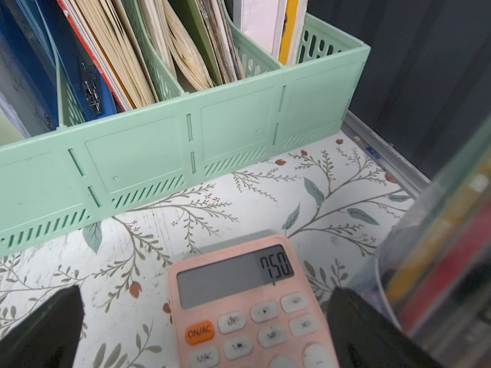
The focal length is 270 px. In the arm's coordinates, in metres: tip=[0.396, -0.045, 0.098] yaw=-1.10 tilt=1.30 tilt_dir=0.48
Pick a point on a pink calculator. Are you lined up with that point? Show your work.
Pink calculator: at (254, 342)
Spot straight below the gripper: (214, 364)
Offset right in the image ≈ 0.024 m
Offset up in the image ≈ 0.010 m
Image right, in the arm's axes = (cos(yaw), sin(yaw)) = (cos(-1.10), sin(-1.10)) = (0.454, -0.891)
Image up, in the arm's axes = (-sin(yaw), cos(yaw)) = (0.891, 0.454)
Move = offset right × image right + offset up × image up = 0.024 × (0.454, -0.891) + 0.010 × (0.891, 0.454) = (0.020, -0.017) m
Goal = tip + move = (0.396, -0.045) + (0.020, -0.017) = (0.416, -0.062) m
Distance to move = √(0.020² + (-0.017)²) = 0.026 m
Lined up (within 0.02 m)? 0.026 ≥ 0.02, so no
